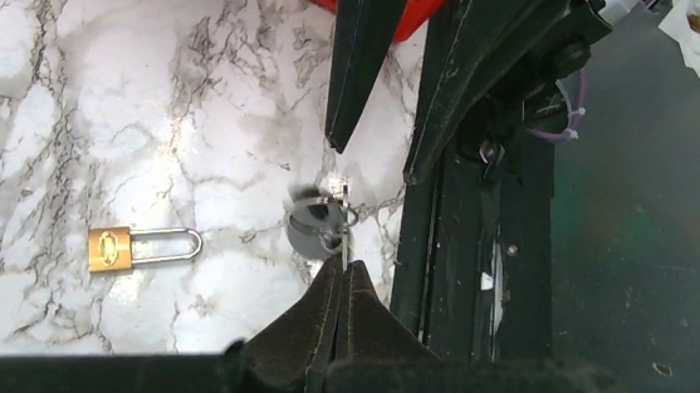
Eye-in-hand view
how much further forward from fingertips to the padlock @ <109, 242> Moving straight along its axis, the tool tip reaches the level of the padlock @ <109, 242> after 114 millimetres.
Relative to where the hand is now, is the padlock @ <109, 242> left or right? Relative to my fingers, the padlock @ <109, 242> is on my left.
